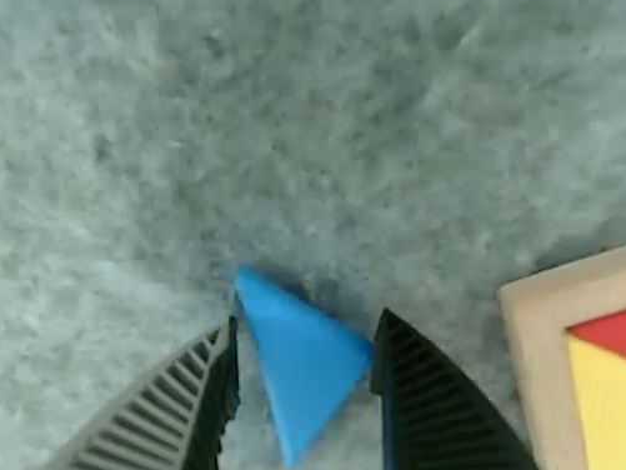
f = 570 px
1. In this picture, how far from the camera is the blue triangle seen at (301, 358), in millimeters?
115
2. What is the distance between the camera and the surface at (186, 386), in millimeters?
101
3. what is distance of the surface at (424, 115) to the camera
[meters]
0.116
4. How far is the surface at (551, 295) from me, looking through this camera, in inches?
4.7
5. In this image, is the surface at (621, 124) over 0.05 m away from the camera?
Yes
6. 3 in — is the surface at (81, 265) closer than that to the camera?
No
